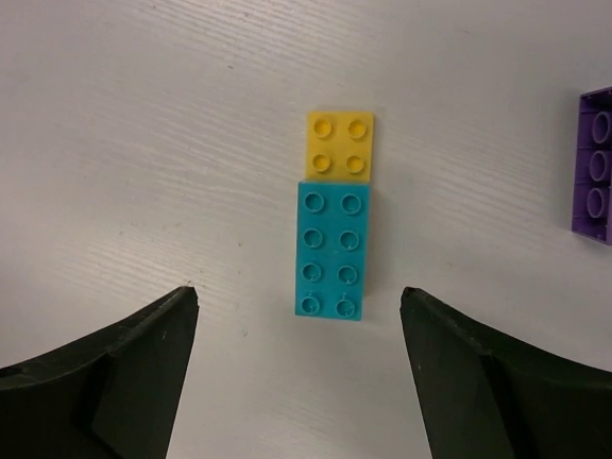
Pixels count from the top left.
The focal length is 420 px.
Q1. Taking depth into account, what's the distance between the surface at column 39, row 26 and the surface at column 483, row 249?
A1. ~25.7 centimeters

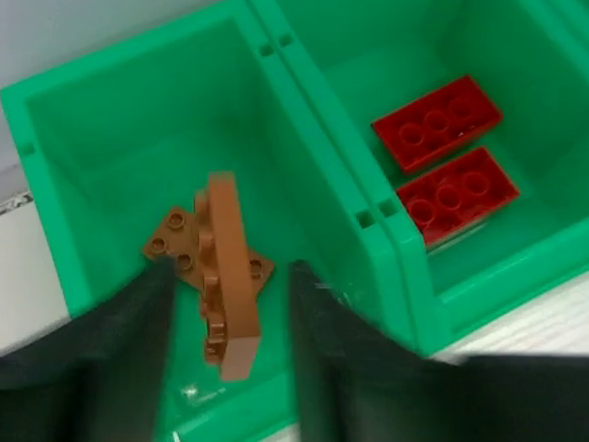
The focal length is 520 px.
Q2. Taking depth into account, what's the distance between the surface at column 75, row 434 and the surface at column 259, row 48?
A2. ~18.7 centimeters

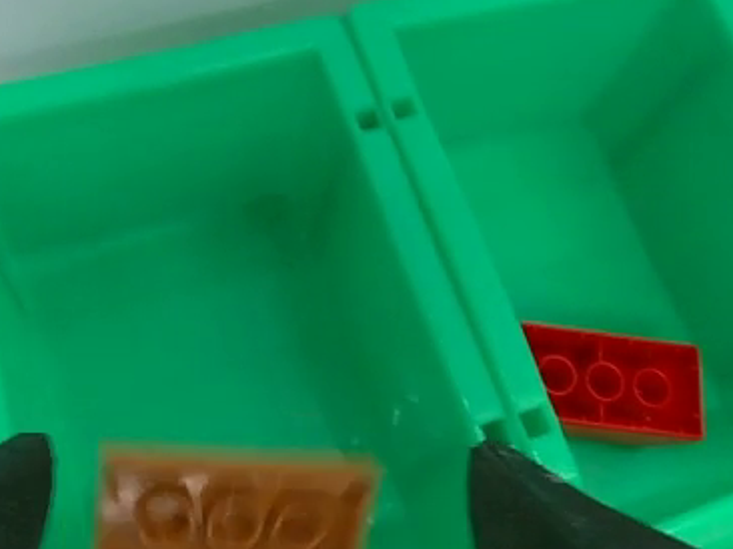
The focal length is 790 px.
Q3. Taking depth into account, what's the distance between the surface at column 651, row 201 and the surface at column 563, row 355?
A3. ~7.5 centimeters

